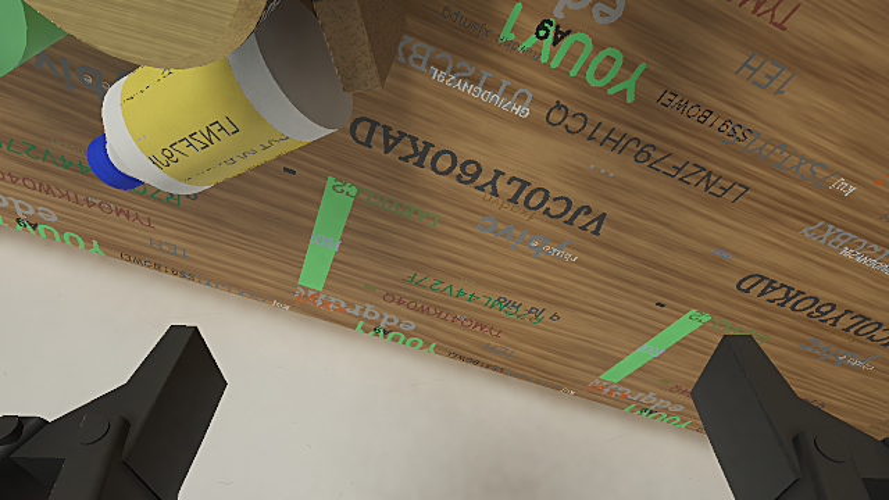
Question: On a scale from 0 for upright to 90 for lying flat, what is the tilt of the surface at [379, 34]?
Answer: 0 deg

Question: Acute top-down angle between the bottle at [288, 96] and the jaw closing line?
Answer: 27 deg

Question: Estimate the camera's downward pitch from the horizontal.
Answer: 44 deg

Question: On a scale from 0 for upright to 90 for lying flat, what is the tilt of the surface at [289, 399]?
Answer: 0 deg

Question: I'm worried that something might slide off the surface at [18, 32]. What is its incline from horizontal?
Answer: 1 deg

